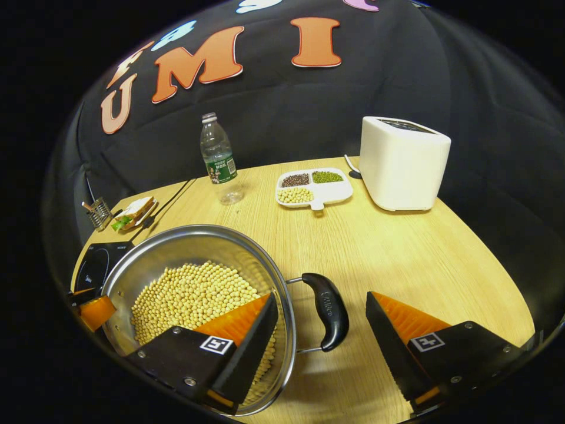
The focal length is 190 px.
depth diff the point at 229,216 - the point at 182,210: -6.7 cm
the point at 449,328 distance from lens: 4.9 cm
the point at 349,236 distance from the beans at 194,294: 23.9 cm
